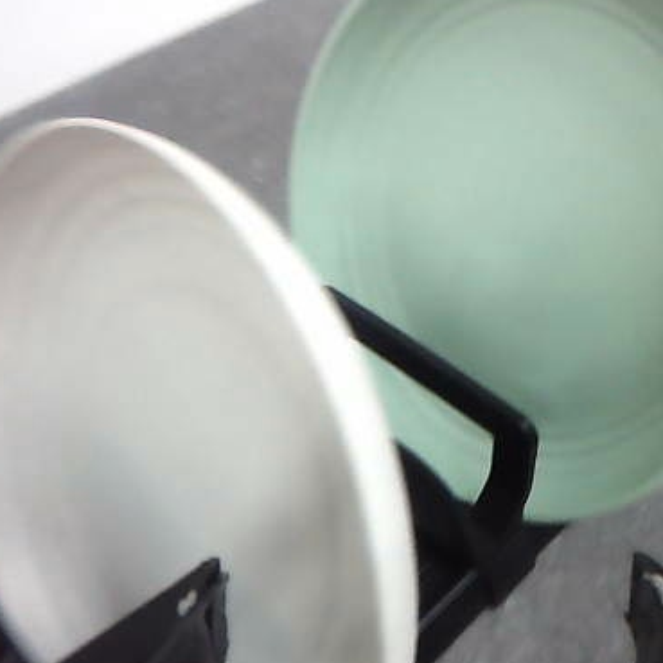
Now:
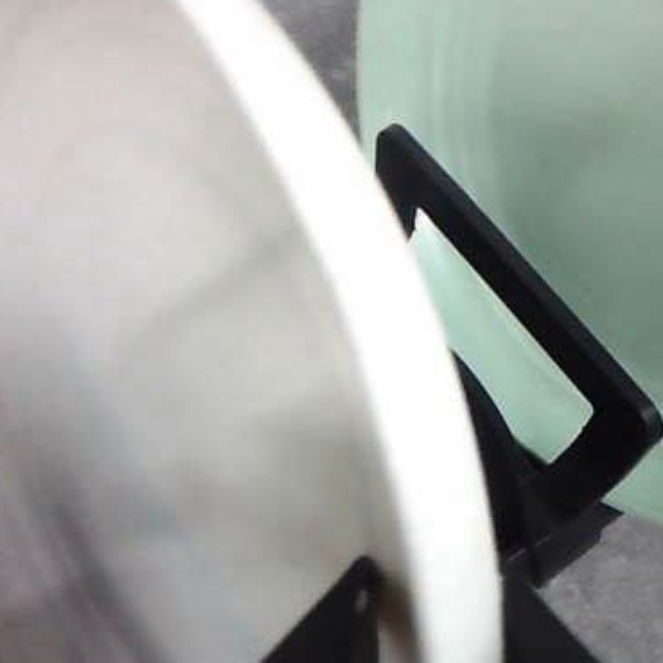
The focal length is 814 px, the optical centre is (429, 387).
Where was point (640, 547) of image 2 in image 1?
[571, 562]
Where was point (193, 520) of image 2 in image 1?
[223, 534]
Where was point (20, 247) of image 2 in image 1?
[88, 391]
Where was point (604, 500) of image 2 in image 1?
[525, 514]
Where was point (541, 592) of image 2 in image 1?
[500, 611]
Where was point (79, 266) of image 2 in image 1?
[131, 386]
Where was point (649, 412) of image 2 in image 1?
[526, 424]
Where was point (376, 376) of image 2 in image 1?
[303, 308]
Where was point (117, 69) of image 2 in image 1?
[152, 248]
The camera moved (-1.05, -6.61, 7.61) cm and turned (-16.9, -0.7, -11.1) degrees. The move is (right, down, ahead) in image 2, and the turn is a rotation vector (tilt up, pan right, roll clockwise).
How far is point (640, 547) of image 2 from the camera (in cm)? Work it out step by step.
In image 1: (571, 562)
Lens distortion: small
Corrected for the turn = (571, 562) rotated by (16.9, 0.7, 11.1) degrees = (565, 345)
Shift in y = 345 - 547 = -202 px
Pixels from centre = 345 - 387 = -42 px
Depth = (focal length * move down - pixels from centre * move ahead) / shift = (814 * (-6.61) - (-42) * 7.61) / (-202) = (-5380.54 - (-319.62)) / (-202) = -5060.92 / (-202) = 25.1 cm
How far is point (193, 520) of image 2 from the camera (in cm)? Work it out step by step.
In image 1: (223, 534)
Lens distortion: small
Corrected for the turn = (223, 534) rotated by (16.9, 0.7, 11.1) degrees = (233, 252)
Shift in y = 252 - 520 = -268 px
Pixels from centre = 252 - 387 = -135 px
Depth = (focal length * move down - pixels from centre * move ahead) / shift = (814 * (-6.61) - (-135) * 7.61) / (-268) = (-5380.54 - (-1027.35)) / (-268) = -4353.19 / (-268) = 16.2 cm
